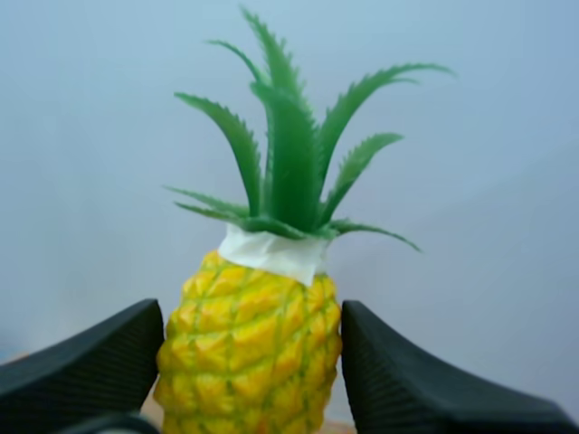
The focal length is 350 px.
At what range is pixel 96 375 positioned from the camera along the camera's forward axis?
0.083 metres

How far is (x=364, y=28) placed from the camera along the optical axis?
0.250 m

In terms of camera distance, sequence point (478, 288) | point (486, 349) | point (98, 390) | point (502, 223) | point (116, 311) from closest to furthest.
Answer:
1. point (98, 390)
2. point (502, 223)
3. point (478, 288)
4. point (486, 349)
5. point (116, 311)

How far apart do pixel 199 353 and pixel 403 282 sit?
0.252 metres

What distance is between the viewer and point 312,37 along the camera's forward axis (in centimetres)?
26.4

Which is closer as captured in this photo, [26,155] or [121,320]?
[121,320]

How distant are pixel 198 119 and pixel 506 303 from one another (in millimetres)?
308

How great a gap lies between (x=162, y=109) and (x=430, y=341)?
0.336 metres

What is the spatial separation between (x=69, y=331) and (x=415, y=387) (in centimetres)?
65.1

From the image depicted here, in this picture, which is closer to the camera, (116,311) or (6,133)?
(6,133)

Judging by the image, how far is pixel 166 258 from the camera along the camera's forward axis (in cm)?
39.3

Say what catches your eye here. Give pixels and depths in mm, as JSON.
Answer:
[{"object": "pineapple", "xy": [251, 350], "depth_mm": 91}]

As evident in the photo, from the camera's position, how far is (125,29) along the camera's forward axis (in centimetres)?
30.2

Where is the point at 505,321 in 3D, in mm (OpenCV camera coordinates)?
(185, 87, 300)

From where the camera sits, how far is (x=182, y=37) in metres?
0.294

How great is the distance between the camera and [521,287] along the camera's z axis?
0.279 metres

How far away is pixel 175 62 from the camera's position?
0.305 metres

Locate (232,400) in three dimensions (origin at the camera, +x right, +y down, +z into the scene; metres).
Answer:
(-0.015, 0.047, 0.090)
